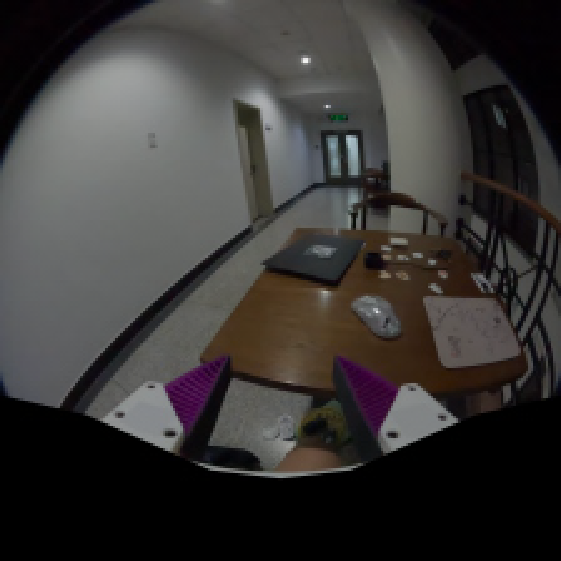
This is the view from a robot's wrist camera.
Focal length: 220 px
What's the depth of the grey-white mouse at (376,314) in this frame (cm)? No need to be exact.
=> The camera is 40 centimeters from the grey-white mouse at (376,314).
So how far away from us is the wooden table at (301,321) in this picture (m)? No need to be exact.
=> 0.44 meters from the camera.
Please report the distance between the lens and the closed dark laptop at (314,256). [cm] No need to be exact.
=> Depth: 66 centimeters.
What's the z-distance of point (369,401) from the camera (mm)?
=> It's 89 millimeters away.
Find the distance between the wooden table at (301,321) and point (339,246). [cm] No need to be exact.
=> That's roughly 38 centimeters.
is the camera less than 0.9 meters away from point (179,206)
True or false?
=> false
